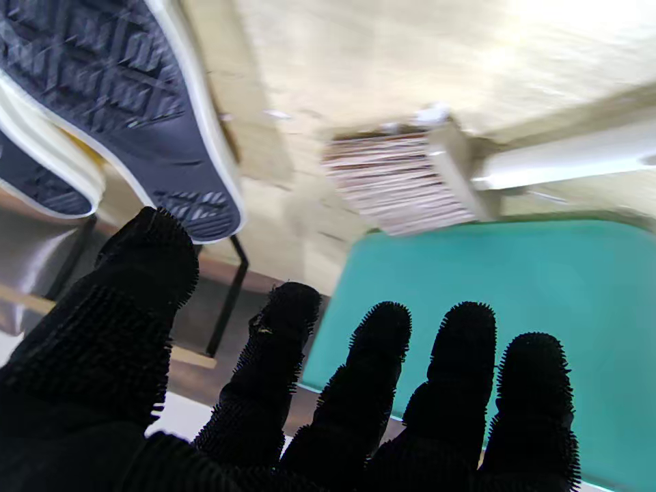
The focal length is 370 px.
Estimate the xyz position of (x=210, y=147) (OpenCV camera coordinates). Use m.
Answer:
(-0.069, -0.057, 0.216)

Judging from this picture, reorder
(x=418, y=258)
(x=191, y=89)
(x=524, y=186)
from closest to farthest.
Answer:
(x=191, y=89) → (x=524, y=186) → (x=418, y=258)

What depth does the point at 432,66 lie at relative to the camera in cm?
17.7

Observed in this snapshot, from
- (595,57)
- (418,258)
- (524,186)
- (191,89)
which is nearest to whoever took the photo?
(595,57)

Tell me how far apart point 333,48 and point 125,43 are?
94mm

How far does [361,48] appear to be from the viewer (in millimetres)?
178

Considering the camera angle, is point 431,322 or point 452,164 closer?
point 452,164

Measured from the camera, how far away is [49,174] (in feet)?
0.92

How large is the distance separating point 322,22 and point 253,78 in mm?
60

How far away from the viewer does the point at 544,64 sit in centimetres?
16.1

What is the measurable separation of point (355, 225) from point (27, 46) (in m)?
0.26

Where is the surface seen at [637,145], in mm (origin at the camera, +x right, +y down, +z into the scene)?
(125, -41, 163)

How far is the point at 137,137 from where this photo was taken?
19.9 cm

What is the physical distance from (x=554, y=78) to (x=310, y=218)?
0.23 meters

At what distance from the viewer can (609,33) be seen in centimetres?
14.4

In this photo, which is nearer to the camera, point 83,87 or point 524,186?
point 83,87

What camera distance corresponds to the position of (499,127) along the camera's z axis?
0.648 feet

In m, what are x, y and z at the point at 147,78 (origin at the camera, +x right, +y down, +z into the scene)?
(-0.086, -0.080, 0.175)

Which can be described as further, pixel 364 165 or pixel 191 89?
pixel 364 165

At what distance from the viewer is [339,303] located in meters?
0.32

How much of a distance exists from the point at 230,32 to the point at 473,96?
0.12 metres

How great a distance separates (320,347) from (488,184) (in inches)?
7.14

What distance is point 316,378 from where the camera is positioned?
29.6 cm
